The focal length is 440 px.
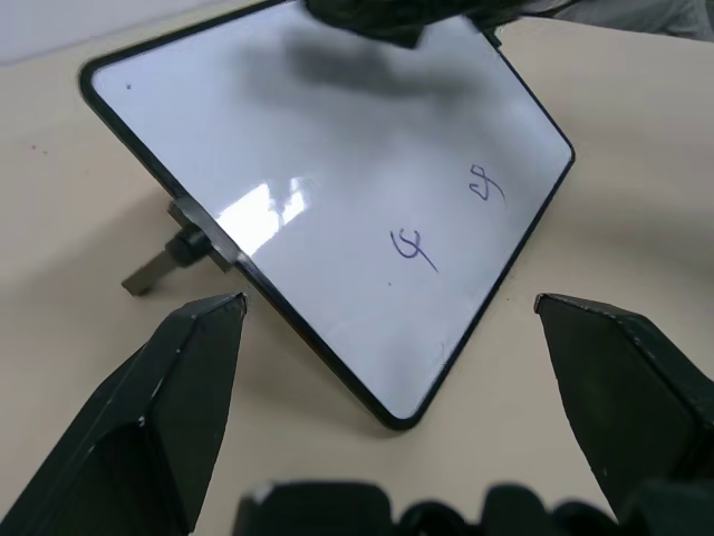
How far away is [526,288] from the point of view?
22.5 cm

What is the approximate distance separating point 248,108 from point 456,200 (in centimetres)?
11.0

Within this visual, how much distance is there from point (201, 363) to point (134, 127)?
120 mm

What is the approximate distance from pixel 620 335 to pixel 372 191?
0.14 m

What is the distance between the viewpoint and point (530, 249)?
9.61 inches

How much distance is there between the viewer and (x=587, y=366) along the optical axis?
0.08 metres

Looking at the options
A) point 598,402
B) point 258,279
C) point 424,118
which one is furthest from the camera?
point 424,118

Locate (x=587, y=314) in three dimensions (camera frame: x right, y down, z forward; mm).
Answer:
(44, 8, 84)

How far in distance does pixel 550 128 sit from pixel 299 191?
0.20 metres

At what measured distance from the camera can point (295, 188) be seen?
0.18 metres

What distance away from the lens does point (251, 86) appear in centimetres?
18.7

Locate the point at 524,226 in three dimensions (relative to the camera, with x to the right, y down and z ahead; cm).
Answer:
(9.4, -2.5, 24.5)

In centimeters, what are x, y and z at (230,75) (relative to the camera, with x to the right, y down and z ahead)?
(-5.3, -8.3, 18.4)

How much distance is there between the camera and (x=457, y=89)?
0.840 feet

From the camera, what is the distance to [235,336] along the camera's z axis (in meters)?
0.10

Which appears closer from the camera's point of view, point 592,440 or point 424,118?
point 592,440

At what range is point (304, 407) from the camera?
0.606ft

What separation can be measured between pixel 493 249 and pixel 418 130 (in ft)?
0.24

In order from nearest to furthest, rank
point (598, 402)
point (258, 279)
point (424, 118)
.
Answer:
point (598, 402), point (258, 279), point (424, 118)

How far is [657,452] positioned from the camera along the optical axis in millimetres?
64

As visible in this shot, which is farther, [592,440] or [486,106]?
[486,106]

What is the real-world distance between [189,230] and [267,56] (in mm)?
98

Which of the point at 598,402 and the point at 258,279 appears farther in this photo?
the point at 258,279
